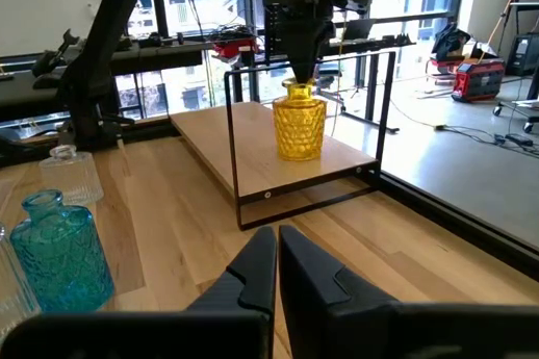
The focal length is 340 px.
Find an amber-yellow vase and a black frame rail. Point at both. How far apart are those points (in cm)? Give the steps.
Amber-yellow vase: at (298, 108), depth ≈ 42.8 cm
Black frame rail: at (367, 171), depth ≈ 46.6 cm
Gap across the image ≈ 12.9 cm
Depth gap = 46.6 - 42.8 = 3.8 cm
Total distance = sqrt(gap across the image^2 + depth gap^2) = sqrt(12.9^2 + 3.8^2) = 13.4 cm
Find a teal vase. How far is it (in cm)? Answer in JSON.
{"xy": [55, 242], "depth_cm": 26.3}
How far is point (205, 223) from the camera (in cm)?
41.8
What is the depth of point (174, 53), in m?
1.09
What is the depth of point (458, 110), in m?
3.50
